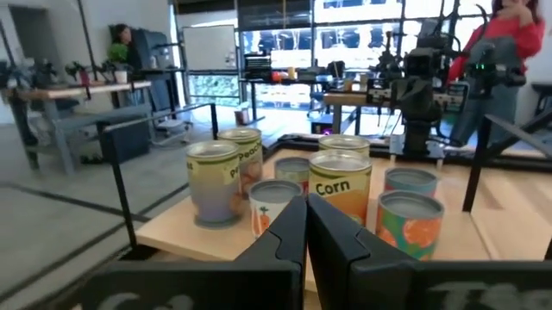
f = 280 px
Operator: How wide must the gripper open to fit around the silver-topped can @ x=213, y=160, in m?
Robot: About 0.060 meters
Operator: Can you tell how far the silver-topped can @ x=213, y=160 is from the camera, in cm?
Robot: About 32.4 centimeters
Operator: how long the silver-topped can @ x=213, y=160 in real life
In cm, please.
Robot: About 10.9 centimeters
